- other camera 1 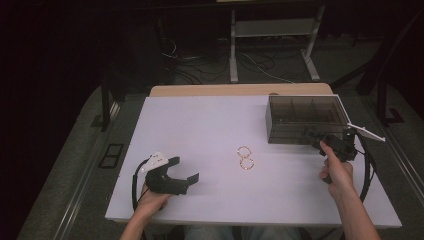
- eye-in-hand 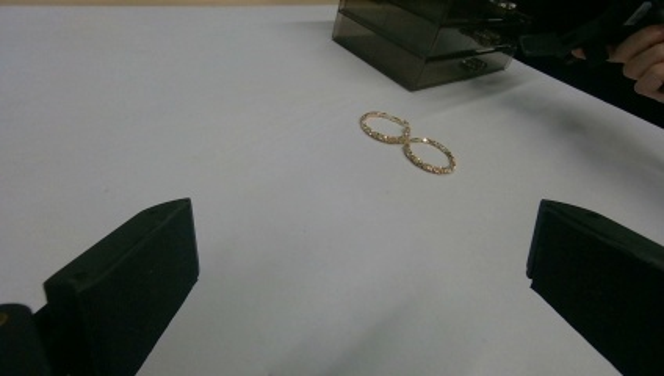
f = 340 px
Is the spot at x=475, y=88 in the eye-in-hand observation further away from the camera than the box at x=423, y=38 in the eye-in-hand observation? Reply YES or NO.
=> YES
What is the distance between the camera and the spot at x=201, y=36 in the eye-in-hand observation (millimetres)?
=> 336 mm
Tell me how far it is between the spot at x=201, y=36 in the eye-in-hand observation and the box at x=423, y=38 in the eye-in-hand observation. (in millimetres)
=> 219 mm
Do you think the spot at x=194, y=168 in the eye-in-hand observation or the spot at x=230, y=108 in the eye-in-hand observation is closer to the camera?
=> The spot at x=194, y=168 in the eye-in-hand observation
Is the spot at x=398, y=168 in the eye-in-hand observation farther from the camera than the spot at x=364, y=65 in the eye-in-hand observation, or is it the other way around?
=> The spot at x=364, y=65 in the eye-in-hand observation
